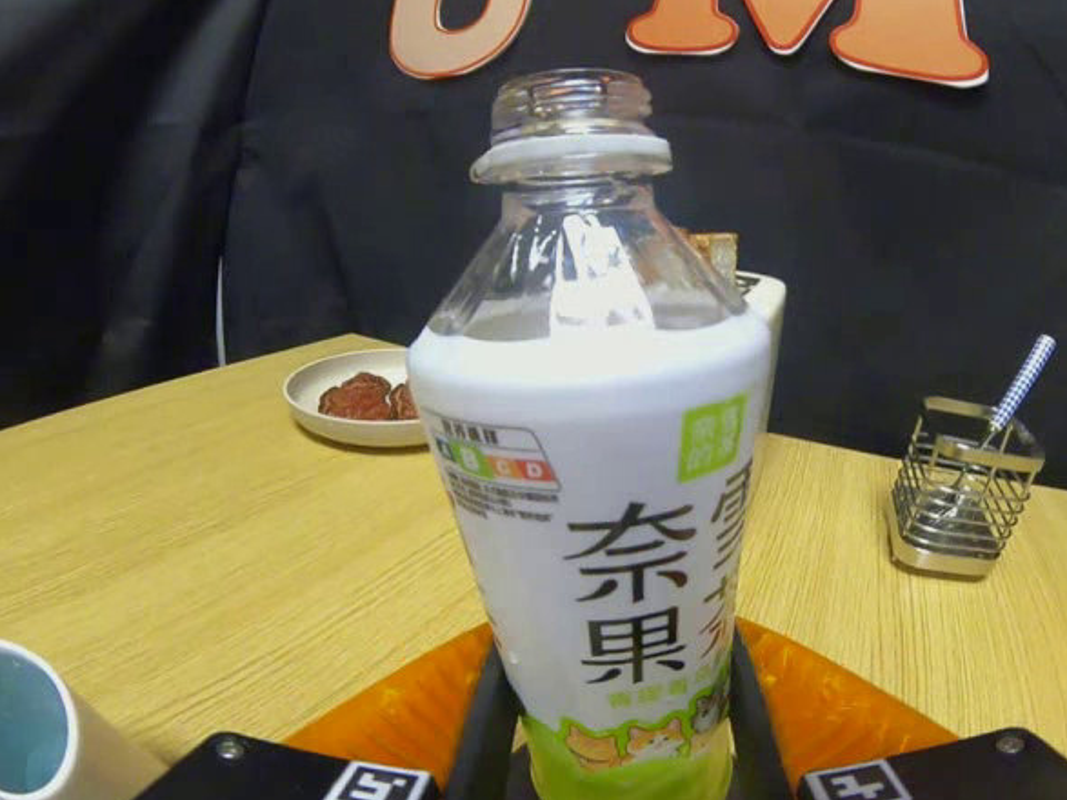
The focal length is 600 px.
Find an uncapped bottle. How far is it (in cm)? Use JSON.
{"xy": [609, 508], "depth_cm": 7.7}
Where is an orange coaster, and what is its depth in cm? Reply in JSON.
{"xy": [857, 713], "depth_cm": 9.0}
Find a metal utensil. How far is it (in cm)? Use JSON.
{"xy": [1022, 382], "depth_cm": 33.7}
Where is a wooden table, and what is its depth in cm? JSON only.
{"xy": [208, 524], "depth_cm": 30.2}
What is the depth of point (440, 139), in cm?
63.2
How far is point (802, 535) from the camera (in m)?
0.342
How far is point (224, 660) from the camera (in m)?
0.203
